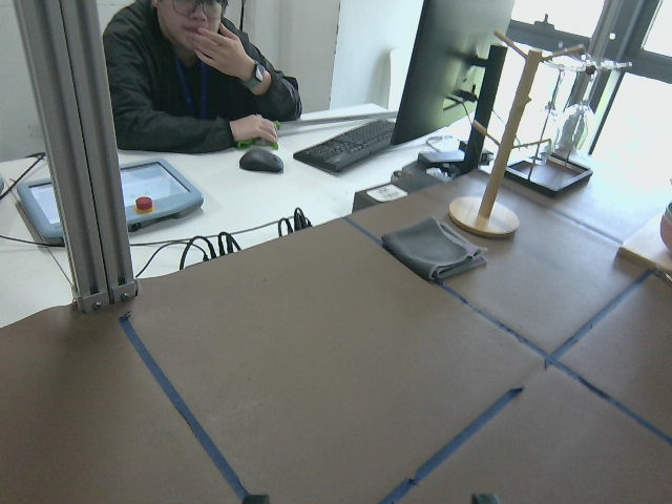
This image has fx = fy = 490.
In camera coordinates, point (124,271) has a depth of 22.5 inches.
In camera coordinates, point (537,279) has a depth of 29.4 inches.
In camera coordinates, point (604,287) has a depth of 29.7 inches.
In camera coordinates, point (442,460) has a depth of 18.3 inches.
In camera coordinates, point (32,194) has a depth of 36.7 inches.
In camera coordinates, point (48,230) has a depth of 33.2 inches.
